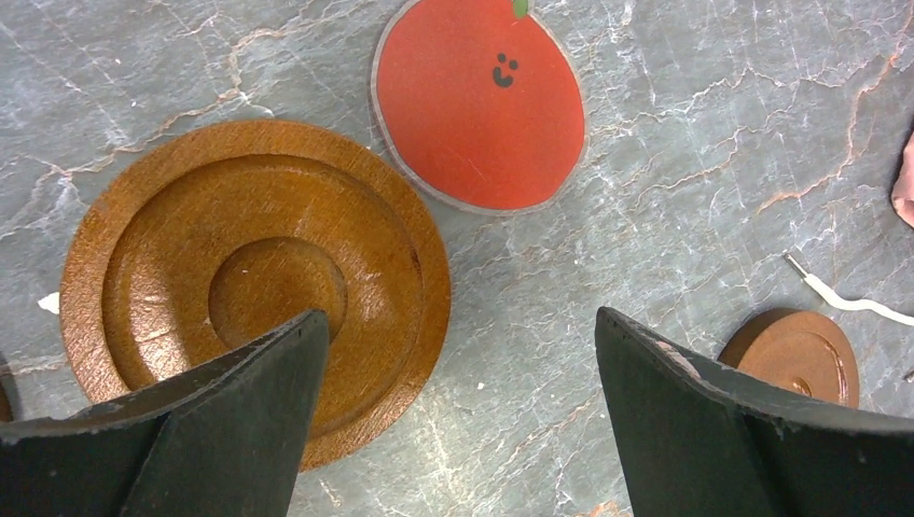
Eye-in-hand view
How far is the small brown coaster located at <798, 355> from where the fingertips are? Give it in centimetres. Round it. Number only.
20

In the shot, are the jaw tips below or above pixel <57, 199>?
below

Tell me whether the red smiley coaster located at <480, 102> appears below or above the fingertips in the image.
above

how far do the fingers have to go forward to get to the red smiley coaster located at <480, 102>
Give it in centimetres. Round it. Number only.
7

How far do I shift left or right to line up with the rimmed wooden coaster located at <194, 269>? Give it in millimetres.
left by 77

